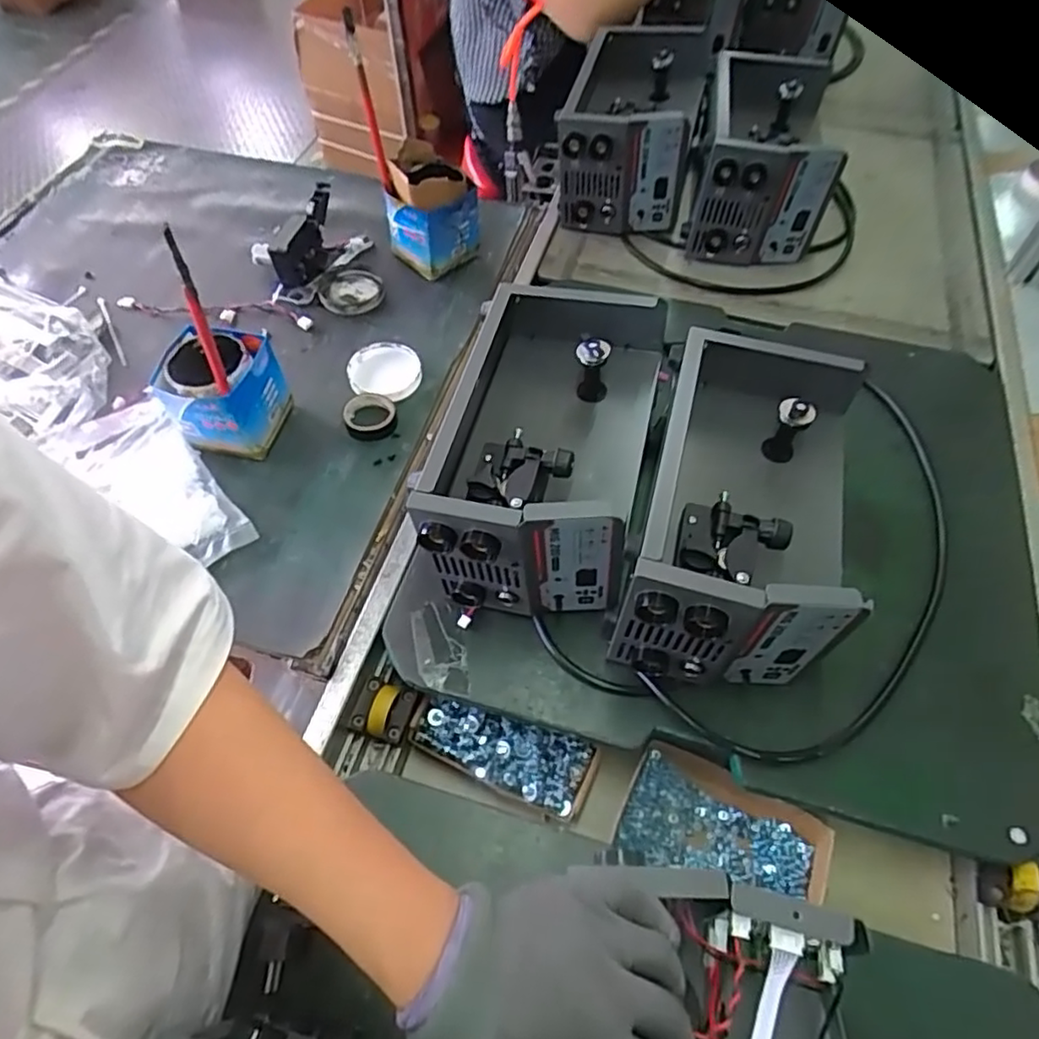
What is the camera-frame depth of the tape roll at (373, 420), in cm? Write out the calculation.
Edges: (342, 417), (397, 417)
Actual size parallel to the image plane ≈ 6.4 cm
Size in the image = 397 - 342 = 55 px
Focal length ≈ 650 px
Depth = focal length * actual size / size in the image = 650 * 6.4 / 55 = 75.6 cm
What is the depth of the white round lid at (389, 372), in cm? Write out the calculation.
Edges: (346, 372), (423, 372)
Actual size parallel to the image plane ≈ 9.3 cm
Size in the image = 423 - 346 = 77 px
Depth = focal length * actual size / size in the image = 650 * 9.3 / 77 = 78.5 cm
